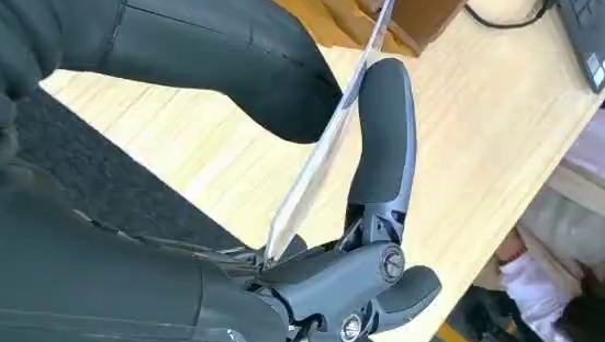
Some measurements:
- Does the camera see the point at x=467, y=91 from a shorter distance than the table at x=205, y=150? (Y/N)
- N
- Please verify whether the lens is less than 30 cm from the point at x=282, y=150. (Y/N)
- N
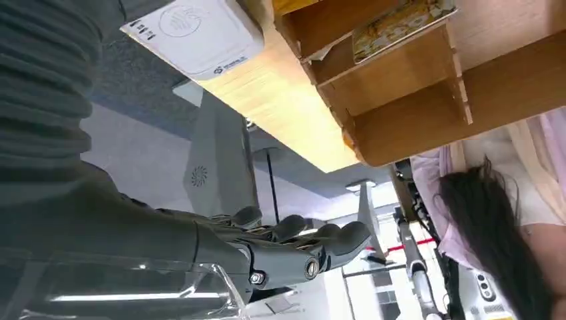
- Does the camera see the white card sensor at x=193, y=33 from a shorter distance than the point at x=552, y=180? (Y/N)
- Y
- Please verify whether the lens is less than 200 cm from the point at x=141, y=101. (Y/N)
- Y
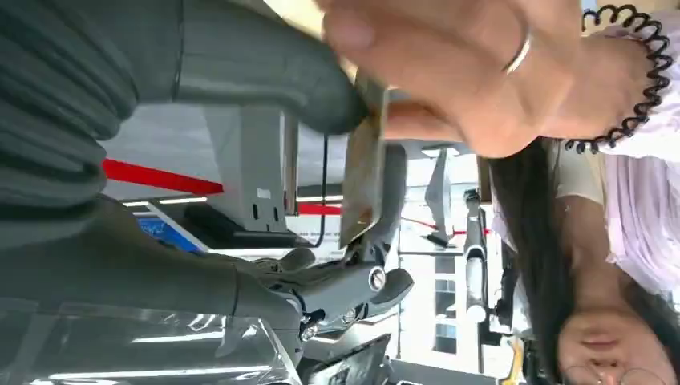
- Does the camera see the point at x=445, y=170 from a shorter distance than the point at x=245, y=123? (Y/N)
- N
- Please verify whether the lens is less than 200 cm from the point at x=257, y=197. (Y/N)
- Y
